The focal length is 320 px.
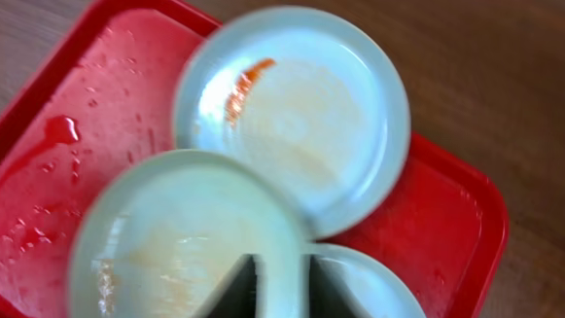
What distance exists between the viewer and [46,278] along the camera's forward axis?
0.241 meters

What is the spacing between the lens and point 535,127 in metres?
0.298

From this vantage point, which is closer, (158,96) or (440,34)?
(158,96)

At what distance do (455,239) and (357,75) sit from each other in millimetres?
166

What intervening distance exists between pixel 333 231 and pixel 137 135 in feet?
0.589

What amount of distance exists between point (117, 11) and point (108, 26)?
0.054 feet

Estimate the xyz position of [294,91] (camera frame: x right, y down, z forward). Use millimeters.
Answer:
(10, -58, 269)

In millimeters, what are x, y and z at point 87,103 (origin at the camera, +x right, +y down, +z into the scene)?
(-166, -47, 265)

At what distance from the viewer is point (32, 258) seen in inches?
9.55

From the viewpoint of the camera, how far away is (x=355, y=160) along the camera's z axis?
0.268 meters

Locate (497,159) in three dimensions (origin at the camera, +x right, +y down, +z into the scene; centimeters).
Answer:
(19.9, 0.0, 29.0)

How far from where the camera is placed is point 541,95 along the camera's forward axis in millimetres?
304

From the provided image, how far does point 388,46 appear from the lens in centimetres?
30.0

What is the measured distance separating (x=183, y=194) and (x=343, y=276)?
0.467ft

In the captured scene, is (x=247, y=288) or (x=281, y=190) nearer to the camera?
(x=247, y=288)

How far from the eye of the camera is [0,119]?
247mm

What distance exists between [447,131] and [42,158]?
0.352m

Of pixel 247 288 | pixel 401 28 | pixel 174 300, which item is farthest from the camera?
pixel 401 28

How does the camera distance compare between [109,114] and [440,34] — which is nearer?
[109,114]

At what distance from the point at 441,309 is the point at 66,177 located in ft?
1.070

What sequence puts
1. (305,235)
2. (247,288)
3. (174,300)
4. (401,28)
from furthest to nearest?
(401,28) > (305,235) > (174,300) > (247,288)

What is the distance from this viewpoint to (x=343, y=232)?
10.49 inches

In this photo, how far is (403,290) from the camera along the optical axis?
0.256 meters
